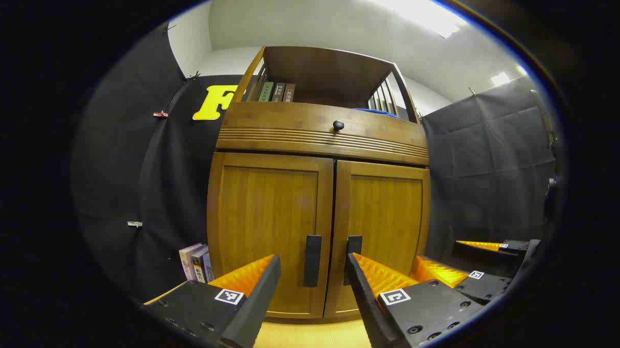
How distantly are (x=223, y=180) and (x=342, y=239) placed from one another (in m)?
0.29

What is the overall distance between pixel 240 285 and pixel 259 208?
0.24m

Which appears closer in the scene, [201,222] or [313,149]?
[313,149]

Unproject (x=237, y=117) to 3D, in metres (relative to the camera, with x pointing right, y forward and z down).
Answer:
(-0.177, 0.354, -0.158)

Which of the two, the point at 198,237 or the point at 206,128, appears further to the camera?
the point at 206,128

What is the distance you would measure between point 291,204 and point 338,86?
74.9cm

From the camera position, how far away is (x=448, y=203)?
0.57 meters

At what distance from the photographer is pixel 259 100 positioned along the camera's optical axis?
0.60 metres

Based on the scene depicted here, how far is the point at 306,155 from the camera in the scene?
1.167 feet

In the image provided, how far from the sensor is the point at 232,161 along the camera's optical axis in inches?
12.87

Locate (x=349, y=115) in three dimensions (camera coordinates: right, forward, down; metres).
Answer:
(0.100, 0.384, -0.169)

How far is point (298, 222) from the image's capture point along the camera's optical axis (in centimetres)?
32.3

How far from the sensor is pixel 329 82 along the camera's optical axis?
0.72m

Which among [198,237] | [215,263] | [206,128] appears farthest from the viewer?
[206,128]

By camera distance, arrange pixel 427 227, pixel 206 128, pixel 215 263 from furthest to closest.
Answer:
pixel 206 128
pixel 427 227
pixel 215 263

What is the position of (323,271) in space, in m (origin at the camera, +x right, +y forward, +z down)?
(0.030, 0.306, 0.247)

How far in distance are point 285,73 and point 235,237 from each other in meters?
0.79

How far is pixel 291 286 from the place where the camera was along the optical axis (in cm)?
29.4

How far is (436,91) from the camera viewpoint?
1.57 m

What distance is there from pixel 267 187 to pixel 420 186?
1.212 ft

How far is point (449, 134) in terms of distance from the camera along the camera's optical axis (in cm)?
85.1

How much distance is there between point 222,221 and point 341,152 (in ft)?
1.01
